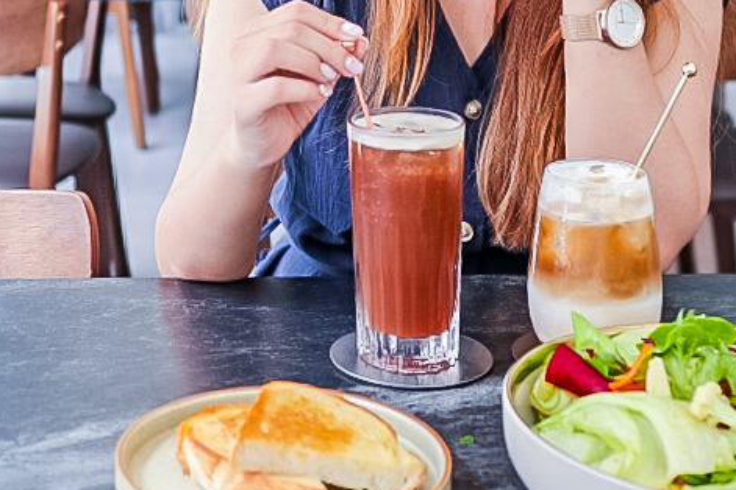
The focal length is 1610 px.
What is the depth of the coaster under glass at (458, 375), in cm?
110.0
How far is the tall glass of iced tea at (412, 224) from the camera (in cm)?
110.4
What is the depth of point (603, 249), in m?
1.09
